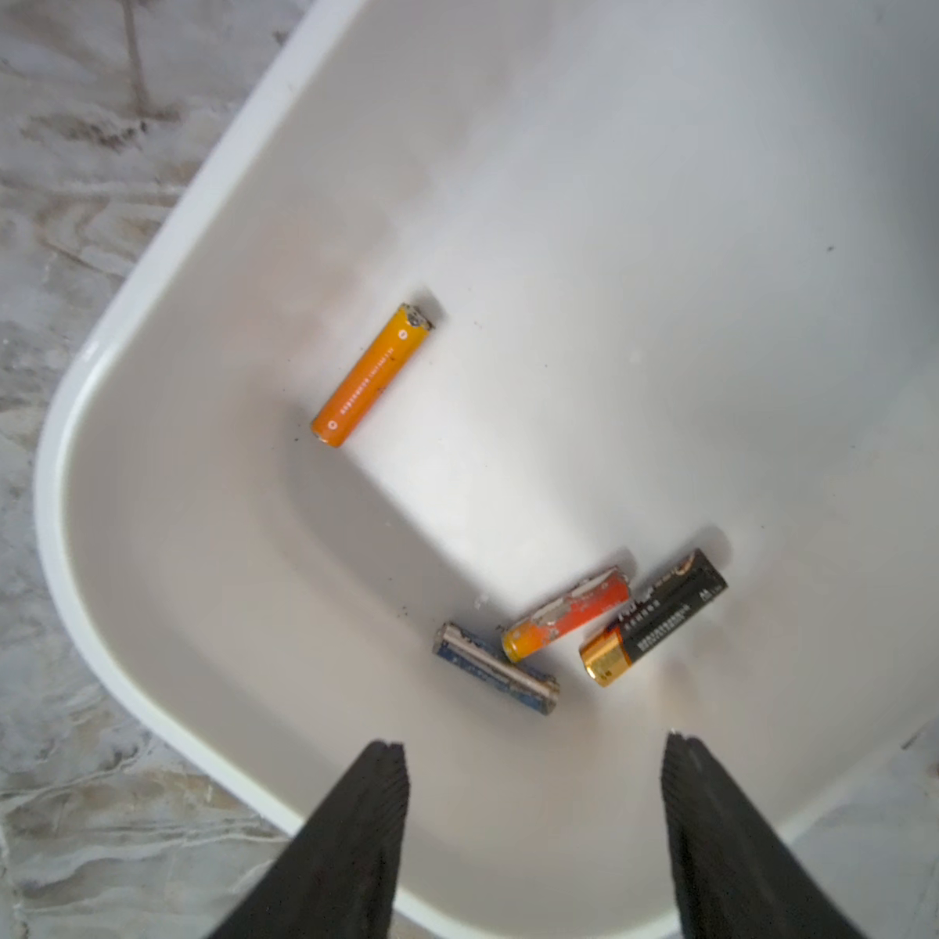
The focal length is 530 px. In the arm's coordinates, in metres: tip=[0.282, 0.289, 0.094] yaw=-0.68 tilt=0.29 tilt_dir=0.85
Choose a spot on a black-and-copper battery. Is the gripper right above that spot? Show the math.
Black-and-copper battery: pixel (691, 584)
Spot straight below the gripper: (538, 593)
Gap right in the image ~ 0.045 m
Gap up in the image ~ 0.006 m
Image right, in the arm's axes = (cos(yaw), sin(yaw)) = (cos(-0.68), sin(-0.68)) = (0.778, -0.629)
Image up, in the arm's axes = (-sin(yaw), cos(yaw)) = (0.629, 0.778)
Move = gap right * image right + gap up * image up = 0.045 * (0.778, -0.629) + 0.006 * (0.629, 0.778) = (0.039, -0.024) m
New position = tip + move = (0.282, 0.289) + (0.039, -0.024) = (0.321, 0.265) m
Distance to move = sqrt(0.039**2 + (-0.024)**2) = 0.046 m
Lined up (within 0.02 m)? 0.046 >= 0.02, so no
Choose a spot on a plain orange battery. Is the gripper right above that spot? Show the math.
Plain orange battery: pixel (409, 327)
Spot straight below the gripper: (538, 593)
Gap right in the image ~ -0.035 m
Gap up in the image ~ 0.076 m
Image right, in the arm's axes = (cos(yaw), sin(yaw)) = (cos(-0.68), sin(-0.68)) = (0.778, -0.629)
Image up, in the arm's axes = (-sin(yaw), cos(yaw)) = (0.629, 0.778)
Move = gap right * image right + gap up * image up = -0.035 * (0.778, -0.629) + 0.076 * (0.629, 0.778) = (0.021, 0.081) m
New position = tip + move = (0.282, 0.289) + (0.021, 0.081) = (0.303, 0.370) m
Distance to move = sqrt(0.021**2 + 0.081**2) = 0.084 m
Lined up (within 0.02 m)? 0.084 >= 0.02, so no
